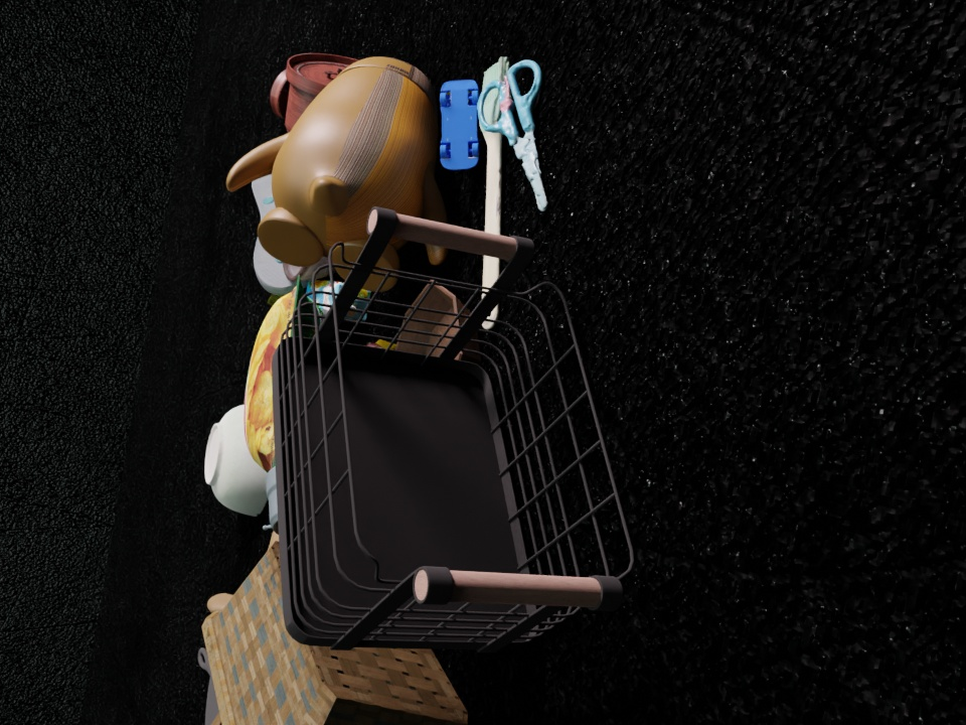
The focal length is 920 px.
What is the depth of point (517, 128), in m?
0.662
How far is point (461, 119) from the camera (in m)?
0.756
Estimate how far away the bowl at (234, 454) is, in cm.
123.6
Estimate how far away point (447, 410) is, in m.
0.481
